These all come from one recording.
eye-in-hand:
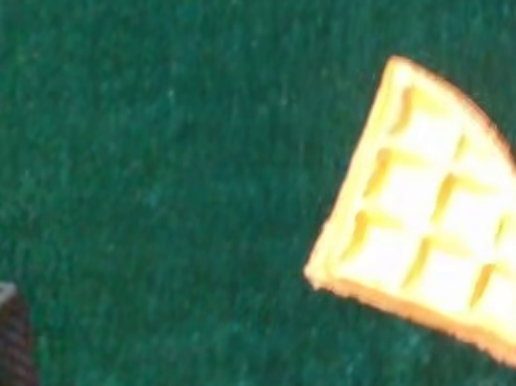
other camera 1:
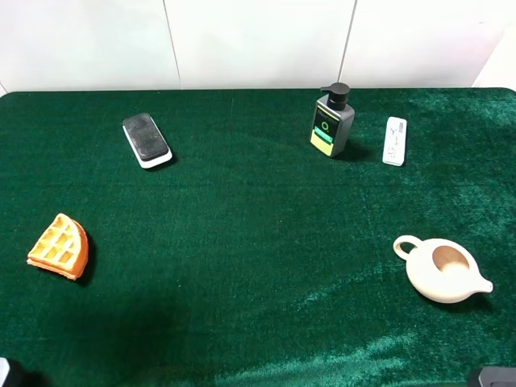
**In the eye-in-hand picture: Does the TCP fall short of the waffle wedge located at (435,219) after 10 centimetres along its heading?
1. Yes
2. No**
1. Yes

